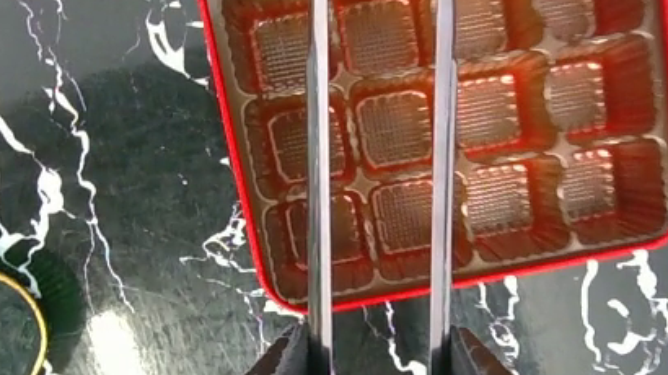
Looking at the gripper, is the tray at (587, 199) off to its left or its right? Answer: right
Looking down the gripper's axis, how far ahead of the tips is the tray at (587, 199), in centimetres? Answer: 14.5 centimetres
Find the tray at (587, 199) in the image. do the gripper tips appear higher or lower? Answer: lower
